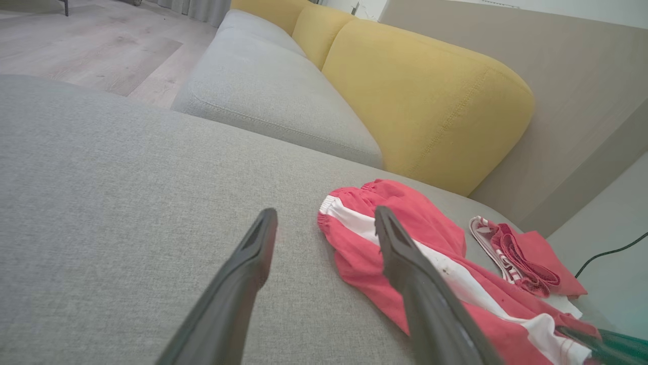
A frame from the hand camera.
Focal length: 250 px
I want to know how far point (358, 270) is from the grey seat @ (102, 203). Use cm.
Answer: 21.6 centimeters
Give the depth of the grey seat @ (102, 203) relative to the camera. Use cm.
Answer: 19.1 centimeters
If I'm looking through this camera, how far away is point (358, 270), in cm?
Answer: 21.4 centimeters
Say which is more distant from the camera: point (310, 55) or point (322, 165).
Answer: point (310, 55)
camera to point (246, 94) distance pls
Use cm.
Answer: 58.2 centimeters
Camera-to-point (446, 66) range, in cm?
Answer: 66.8 centimeters
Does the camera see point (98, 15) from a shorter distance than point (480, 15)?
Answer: no
